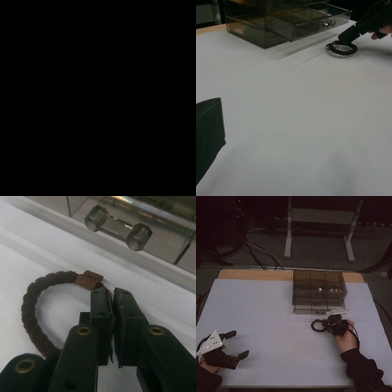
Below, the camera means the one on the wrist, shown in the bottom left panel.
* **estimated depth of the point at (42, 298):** 12.7 centimeters
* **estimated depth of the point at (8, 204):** 16.9 centimeters
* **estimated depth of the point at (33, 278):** 13.4 centimeters
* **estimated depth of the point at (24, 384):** 4.7 centimeters
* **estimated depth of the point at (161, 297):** 13.0 centimeters
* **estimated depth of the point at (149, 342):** 6.4 centimeters
